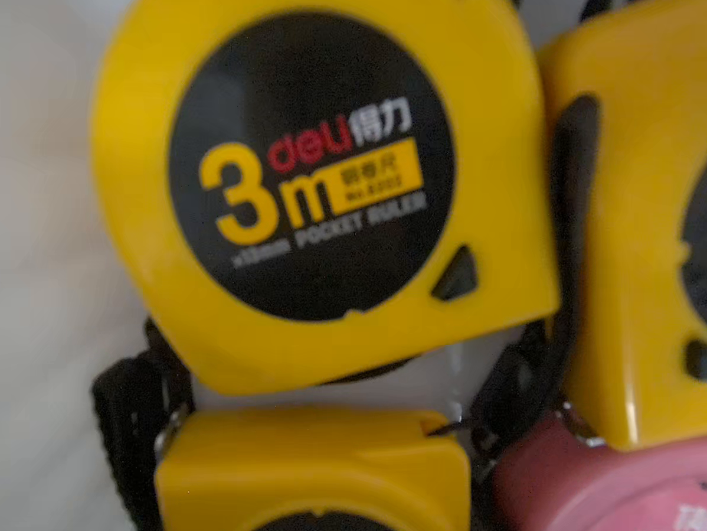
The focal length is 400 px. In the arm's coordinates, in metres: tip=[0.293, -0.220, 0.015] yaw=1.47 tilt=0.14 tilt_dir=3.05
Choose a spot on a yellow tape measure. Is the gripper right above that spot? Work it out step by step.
Yellow tape measure: at (311, 462)
Going straight down, the gripper lands at: (325, 503)
Gap right in the picture ≈ -0.002 m
Gap up in the picture ≈ 0.028 m
Picture right, in the arm's axes = (cos(yaw), sin(yaw)) = (cos(1.47), sin(1.47)) = (0.101, 0.995)
Picture up, in the arm's axes = (-sin(yaw), cos(yaw)) = (-0.995, 0.101)
Move = gap right × picture right + gap up × picture up = -0.002 × (0.101, 0.995) + 0.028 × (-0.995, 0.101) = (-0.028, 0.001) m
New position = tip + move = (0.293, -0.220) + (-0.028, 0.001) = (0.265, -0.219) m
Distance to move = √((-0.028)² + 0.001²) = 0.028 m
Lined up (within 0.02 m)? 0.028 ≥ 0.02, so no
